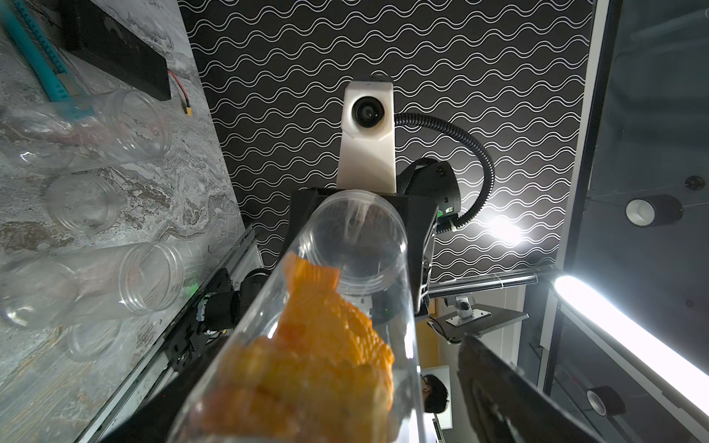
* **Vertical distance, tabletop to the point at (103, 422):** 0 millimetres
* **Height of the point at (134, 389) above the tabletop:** 0 millimetres
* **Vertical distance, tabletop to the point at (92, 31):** 28 millimetres
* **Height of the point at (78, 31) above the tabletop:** 25 millimetres
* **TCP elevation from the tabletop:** 307 millimetres
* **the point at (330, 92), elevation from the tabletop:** 296 millimetres
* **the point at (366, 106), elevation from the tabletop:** 335 millimetres
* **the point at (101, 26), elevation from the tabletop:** 29 millimetres
